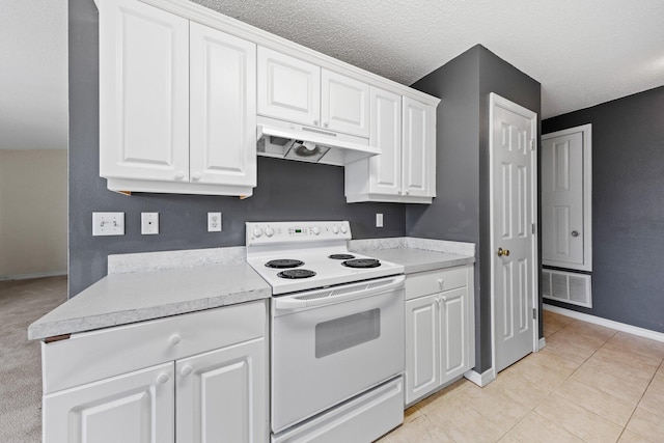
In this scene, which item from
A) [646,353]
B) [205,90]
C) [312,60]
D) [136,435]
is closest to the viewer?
[136,435]

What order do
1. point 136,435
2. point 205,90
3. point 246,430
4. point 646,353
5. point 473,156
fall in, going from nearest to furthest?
1. point 136,435
2. point 246,430
3. point 205,90
4. point 473,156
5. point 646,353

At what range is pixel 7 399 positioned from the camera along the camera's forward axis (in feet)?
5.52

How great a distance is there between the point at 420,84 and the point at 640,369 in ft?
9.68

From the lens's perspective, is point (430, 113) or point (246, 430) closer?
point (246, 430)

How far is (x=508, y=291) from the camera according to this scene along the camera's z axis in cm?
212

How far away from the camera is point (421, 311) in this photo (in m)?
1.64

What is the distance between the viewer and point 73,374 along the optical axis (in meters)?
0.79

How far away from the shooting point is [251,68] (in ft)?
4.75

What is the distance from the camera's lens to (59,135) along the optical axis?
14.4 feet

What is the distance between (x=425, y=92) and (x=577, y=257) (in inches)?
106

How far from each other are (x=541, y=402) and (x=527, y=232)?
1.27m

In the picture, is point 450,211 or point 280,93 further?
point 450,211

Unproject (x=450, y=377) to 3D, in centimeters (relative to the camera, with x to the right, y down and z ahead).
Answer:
(82, 107, 179)

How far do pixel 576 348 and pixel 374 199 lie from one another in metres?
2.38

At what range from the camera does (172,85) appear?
1.27m

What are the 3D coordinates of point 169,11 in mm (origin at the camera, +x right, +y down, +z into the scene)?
(-784, -1012, 1253)

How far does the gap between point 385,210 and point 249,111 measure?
143cm

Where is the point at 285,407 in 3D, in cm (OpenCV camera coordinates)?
(-20, 82, 114)

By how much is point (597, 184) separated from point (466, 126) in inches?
85.7

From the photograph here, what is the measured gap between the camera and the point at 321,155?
74.5 inches

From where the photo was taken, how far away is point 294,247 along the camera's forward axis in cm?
183

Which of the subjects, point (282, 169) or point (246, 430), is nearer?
point (246, 430)
